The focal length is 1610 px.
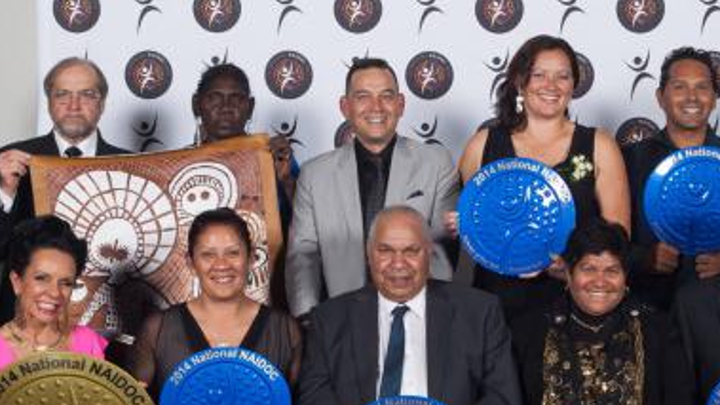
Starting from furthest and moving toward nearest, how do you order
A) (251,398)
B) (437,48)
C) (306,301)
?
(437,48)
(306,301)
(251,398)

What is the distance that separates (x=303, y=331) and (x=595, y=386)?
2.64 ft

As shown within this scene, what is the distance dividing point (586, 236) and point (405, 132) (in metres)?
1.56

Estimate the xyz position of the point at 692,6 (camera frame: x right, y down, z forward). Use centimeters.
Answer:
(112, -66, 543)

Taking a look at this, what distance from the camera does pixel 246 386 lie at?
3.95 meters

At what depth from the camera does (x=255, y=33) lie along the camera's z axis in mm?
5534

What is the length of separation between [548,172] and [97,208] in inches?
50.0

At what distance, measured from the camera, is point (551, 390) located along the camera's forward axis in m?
4.07

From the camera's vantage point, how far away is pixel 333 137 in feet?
18.2

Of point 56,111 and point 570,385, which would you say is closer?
point 570,385

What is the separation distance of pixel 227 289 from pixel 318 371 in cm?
31

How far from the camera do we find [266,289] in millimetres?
4617

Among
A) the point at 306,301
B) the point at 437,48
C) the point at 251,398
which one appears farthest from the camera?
the point at 437,48

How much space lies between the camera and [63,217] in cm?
458

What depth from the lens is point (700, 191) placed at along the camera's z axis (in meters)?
4.54

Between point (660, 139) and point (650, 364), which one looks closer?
point (650, 364)

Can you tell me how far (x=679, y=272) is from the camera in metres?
4.74

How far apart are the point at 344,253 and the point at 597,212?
0.74 metres

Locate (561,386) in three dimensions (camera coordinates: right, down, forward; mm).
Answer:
(510, 467, 4062)

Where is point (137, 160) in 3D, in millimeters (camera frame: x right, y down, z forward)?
(-629, -117, 4657)

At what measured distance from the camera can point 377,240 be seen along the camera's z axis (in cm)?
416

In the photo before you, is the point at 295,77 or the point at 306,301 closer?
the point at 306,301

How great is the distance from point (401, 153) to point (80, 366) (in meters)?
1.32
